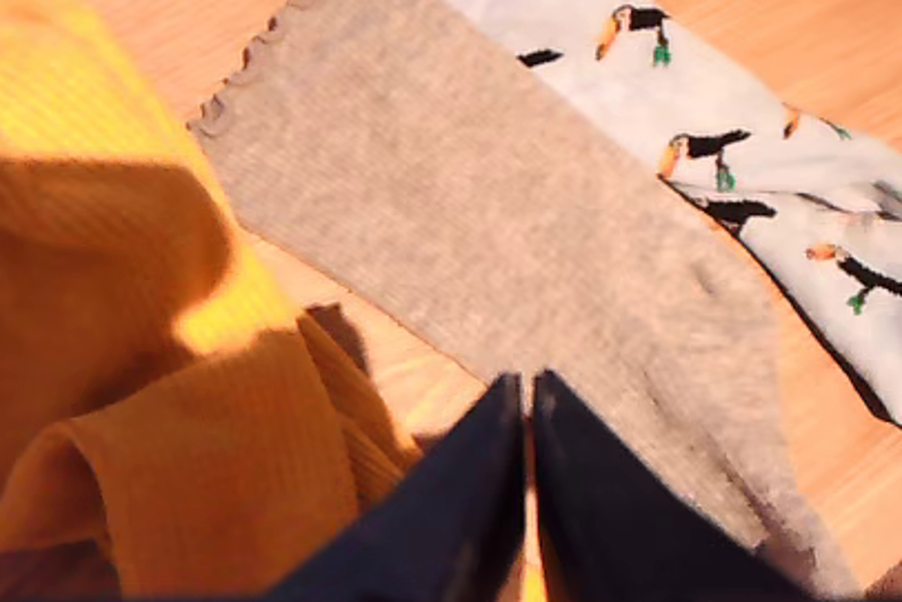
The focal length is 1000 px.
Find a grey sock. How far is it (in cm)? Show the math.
Position in the image: (478, 243)
Edges: (255, 35), (812, 508)
Apparent span = sqrt((812 - 255)^2 + (508 - 35)^2) = 731 px
Physical span ≈ 20.5 cm
Depth = focal length * physical span / apparent span = 1000 * 20.5 / 731 = 28.0 cm
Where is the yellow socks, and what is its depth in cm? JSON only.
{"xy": [58, 285], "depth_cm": 22.1}
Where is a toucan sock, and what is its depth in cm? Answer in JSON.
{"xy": [812, 218], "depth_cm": 30.9}
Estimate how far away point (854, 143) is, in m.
0.313
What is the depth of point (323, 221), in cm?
25.8
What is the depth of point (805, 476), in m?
0.292
